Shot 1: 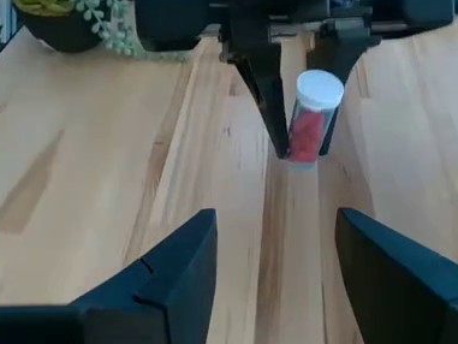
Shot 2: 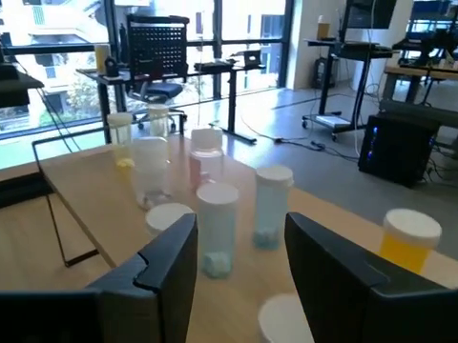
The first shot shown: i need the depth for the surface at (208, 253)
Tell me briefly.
The surface at (208, 253) sits 8.8 cm from the camera.

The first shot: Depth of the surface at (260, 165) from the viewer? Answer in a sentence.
The range from the camera to the surface at (260, 165) is 33.7 cm.

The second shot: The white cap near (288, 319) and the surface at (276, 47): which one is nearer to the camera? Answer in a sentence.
Depth-wise, of the white cap near (288, 319) and the surface at (276, 47), the nearer is the white cap near (288, 319).

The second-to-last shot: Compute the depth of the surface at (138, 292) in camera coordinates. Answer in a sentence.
As far as I can tell, the surface at (138, 292) is 6.3 cm from the camera.

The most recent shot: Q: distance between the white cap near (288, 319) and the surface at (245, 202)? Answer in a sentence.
The white cap near (288, 319) and the surface at (245, 202) are 13.3 cm apart.

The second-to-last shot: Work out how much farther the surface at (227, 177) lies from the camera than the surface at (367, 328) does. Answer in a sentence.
The depth offset of the surface at (227, 177) relative to the surface at (367, 328) is 24.4 cm.

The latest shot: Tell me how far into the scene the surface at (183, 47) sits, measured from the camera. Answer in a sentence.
The surface at (183, 47) lies at roughly 236.3 cm from the camera.

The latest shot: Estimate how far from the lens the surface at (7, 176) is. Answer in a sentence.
The z-distance from the camera to the surface at (7, 176) is 61.7 cm.

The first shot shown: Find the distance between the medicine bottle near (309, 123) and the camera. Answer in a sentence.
Seen from the camera, the medicine bottle near (309, 123) lies at a depth of 22.4 cm.

